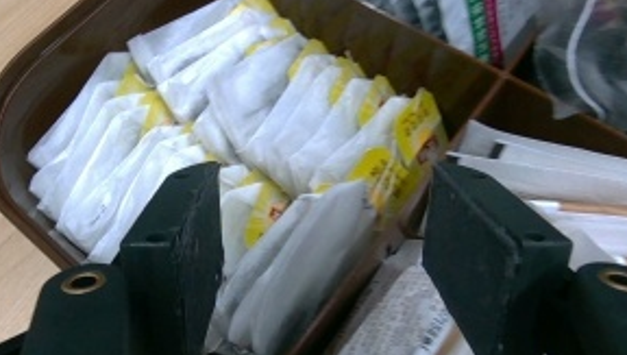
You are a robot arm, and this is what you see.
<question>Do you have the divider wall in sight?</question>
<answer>Yes.</answer>
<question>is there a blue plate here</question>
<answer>No.</answer>
